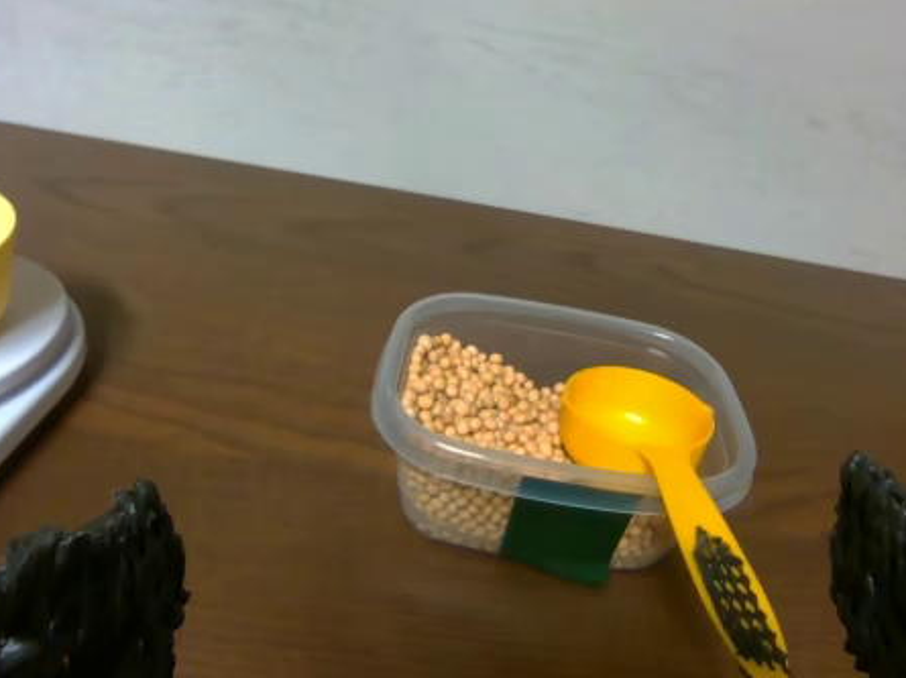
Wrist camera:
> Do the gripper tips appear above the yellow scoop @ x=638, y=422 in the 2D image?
no
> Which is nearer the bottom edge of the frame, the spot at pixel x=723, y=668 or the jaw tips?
the spot at pixel x=723, y=668
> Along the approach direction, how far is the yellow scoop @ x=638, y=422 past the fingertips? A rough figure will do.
0.18 meters
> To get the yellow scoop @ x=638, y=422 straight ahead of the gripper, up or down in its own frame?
down
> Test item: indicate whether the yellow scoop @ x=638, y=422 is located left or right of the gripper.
right
